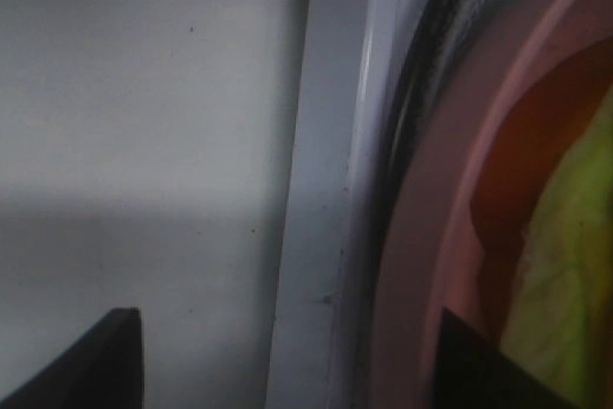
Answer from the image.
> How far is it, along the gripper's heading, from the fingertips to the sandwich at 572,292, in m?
Approx. 0.017 m.
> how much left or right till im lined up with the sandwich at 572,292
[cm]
Right 6.9 cm.
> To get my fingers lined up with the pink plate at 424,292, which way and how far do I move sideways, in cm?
Right 2.9 cm.
